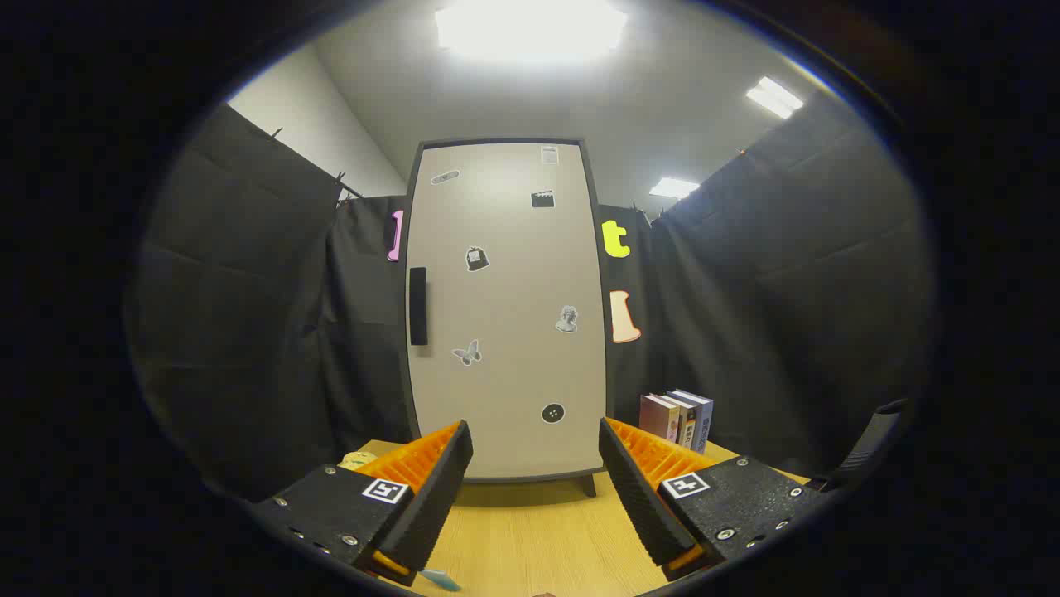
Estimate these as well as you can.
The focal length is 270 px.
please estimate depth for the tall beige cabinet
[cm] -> 40.6 centimetres
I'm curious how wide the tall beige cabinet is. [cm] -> 31.1 centimetres
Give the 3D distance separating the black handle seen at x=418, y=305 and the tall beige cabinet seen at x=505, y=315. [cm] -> 13.4 centimetres
